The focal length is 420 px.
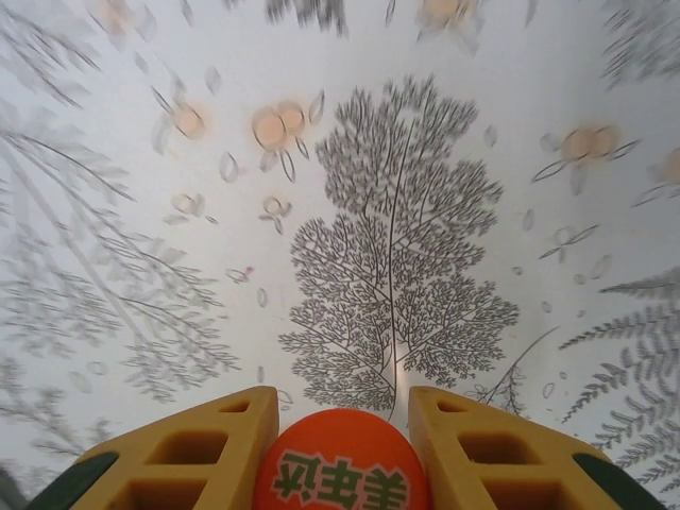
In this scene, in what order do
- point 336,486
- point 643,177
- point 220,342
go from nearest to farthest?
point 336,486
point 643,177
point 220,342

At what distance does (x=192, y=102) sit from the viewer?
0.401 ft

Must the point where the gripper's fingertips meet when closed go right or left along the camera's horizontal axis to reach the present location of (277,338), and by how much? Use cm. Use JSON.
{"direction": "left", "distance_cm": 2.5}

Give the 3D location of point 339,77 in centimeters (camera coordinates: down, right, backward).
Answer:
(-5.1, 0.0, -12.0)

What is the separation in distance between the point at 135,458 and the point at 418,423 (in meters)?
0.048

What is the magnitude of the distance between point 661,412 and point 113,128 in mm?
245

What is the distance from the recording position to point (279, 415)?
0.082m

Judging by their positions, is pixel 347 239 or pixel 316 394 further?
pixel 316 394

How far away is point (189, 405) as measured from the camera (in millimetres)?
175

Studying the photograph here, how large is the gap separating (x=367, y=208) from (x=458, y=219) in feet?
0.102

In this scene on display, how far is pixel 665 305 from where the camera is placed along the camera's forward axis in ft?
0.523

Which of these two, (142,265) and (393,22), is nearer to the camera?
(393,22)

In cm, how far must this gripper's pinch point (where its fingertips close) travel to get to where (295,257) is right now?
6.4

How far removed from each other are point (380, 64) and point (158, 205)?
8.2 centimetres

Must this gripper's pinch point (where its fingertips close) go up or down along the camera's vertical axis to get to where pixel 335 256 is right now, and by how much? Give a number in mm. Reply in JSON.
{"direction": "up", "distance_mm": 33}

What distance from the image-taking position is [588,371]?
17.3cm

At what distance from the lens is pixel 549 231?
0.144m

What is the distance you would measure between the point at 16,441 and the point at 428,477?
19.9 cm

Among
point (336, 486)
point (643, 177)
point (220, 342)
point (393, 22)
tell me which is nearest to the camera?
point (336, 486)

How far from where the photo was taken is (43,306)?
0.152 meters

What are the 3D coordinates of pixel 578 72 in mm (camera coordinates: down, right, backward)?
(-53, 70, -121)

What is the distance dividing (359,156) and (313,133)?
16 millimetres

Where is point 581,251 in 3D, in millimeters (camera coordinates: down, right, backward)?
(-1, 85, -148)

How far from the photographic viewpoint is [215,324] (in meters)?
0.157

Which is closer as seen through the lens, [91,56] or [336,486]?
[336,486]

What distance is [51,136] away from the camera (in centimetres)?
12.5

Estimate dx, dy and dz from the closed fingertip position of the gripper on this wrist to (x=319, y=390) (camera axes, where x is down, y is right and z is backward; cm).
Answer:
(2.2, -1.0, -8.0)
